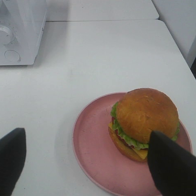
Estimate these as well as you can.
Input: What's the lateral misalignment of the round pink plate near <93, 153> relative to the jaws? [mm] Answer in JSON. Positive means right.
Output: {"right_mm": 11}
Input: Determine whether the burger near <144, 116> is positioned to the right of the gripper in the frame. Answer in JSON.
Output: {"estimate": true}
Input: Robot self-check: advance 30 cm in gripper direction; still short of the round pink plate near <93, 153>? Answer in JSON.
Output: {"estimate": false}
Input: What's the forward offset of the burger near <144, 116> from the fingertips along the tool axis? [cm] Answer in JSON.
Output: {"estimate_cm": 17.3}
